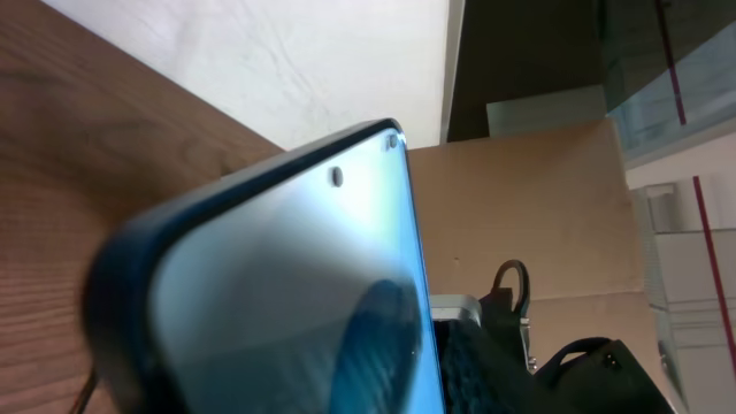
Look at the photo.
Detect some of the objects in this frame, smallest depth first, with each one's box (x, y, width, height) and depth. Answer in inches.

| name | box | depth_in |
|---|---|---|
| black bag | [535, 338, 139, 76] | 8.1 |
| brown cardboard box | [409, 120, 256, 269] | 34.2 |

